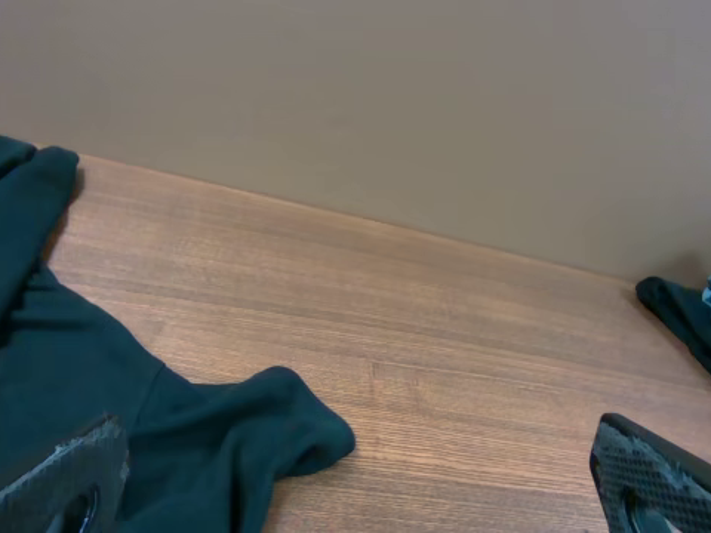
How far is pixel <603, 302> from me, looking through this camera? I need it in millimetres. I'd estimate 597mm.
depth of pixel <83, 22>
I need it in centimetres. 49.6cm or so.
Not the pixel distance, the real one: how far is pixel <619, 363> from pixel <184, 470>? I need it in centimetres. It comes to 42.7cm.
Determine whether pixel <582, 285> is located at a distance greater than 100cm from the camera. no
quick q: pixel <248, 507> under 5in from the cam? no
